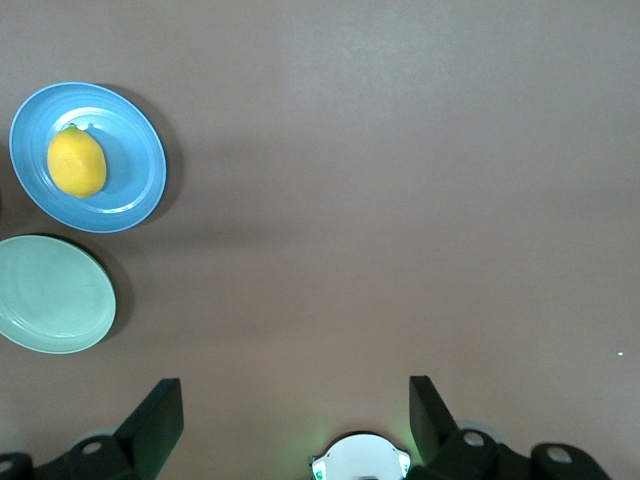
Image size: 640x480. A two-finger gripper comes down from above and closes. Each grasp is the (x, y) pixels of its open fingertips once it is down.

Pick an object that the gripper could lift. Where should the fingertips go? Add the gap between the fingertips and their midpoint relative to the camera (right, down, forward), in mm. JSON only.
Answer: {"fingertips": [[44, 162], [114, 156]], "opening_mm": 89, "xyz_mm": [-312, -106, 493]}

